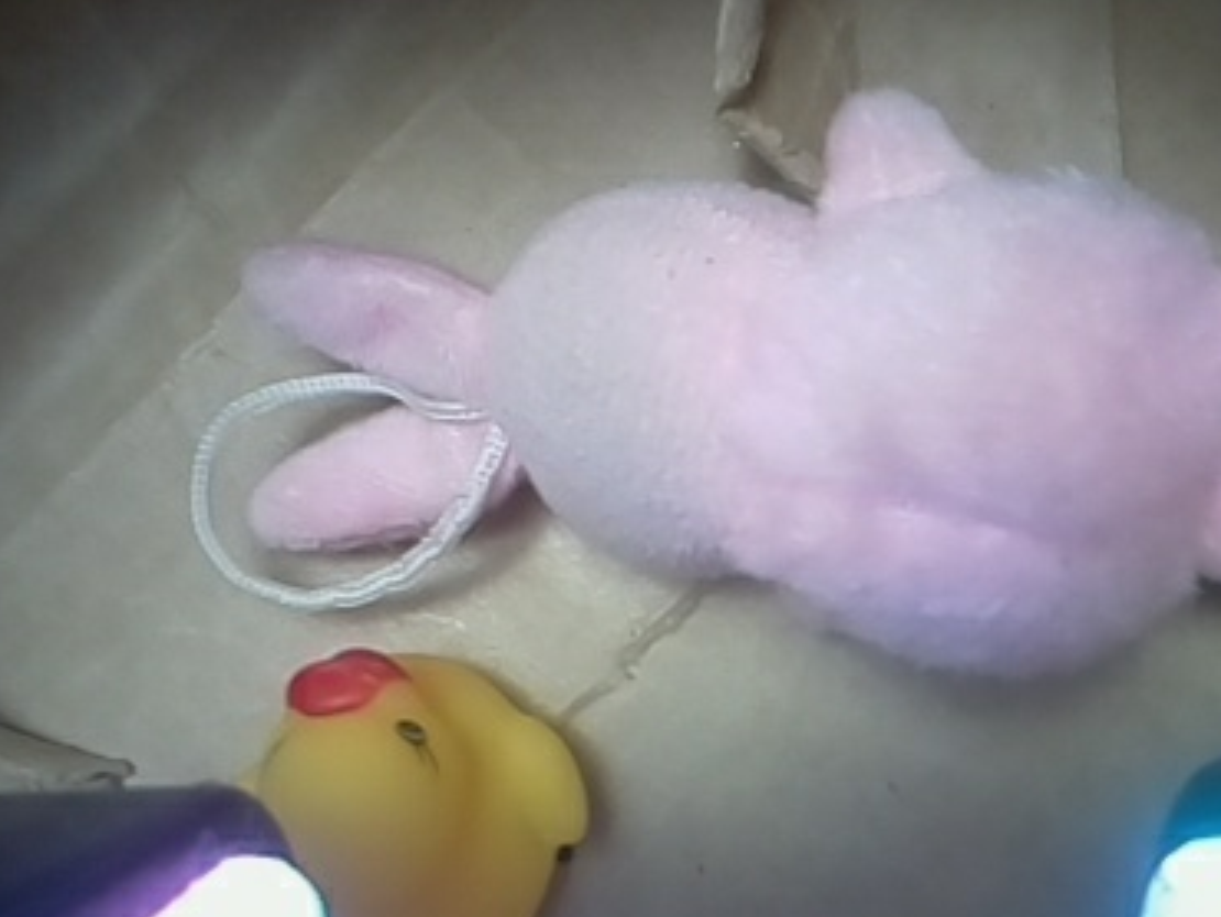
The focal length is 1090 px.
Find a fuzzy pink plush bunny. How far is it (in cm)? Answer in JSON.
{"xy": [978, 407], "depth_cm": 7.8}
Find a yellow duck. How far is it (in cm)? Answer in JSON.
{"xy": [430, 803], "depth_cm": 9.6}
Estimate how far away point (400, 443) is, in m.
0.109
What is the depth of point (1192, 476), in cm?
8.2
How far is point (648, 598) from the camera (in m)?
0.115
